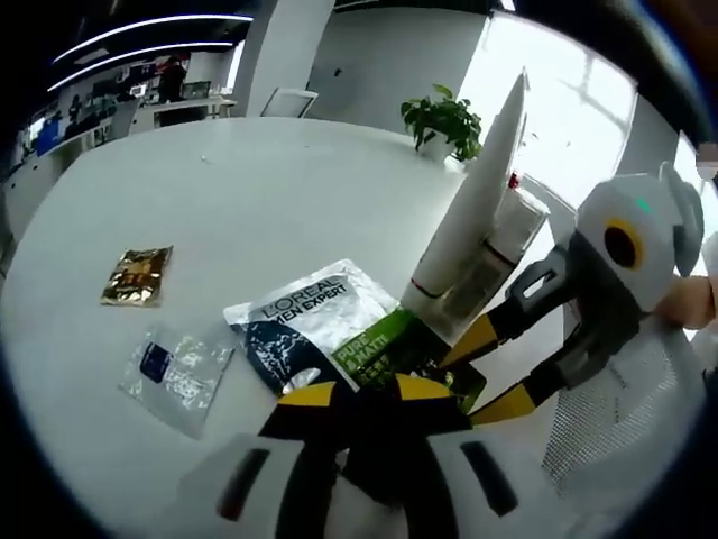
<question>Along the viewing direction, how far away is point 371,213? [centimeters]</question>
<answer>I'd say 30.6 centimeters.</answer>
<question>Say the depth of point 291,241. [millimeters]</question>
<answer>I'd estimate 215 millimeters.</answer>
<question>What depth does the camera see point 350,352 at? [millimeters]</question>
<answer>It's 143 millimeters away.</answer>
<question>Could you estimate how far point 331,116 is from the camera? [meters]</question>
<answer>That's 2.780 meters.</answer>
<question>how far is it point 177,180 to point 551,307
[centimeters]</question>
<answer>~44.1 centimeters</answer>
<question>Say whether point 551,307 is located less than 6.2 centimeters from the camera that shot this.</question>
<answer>No.</answer>
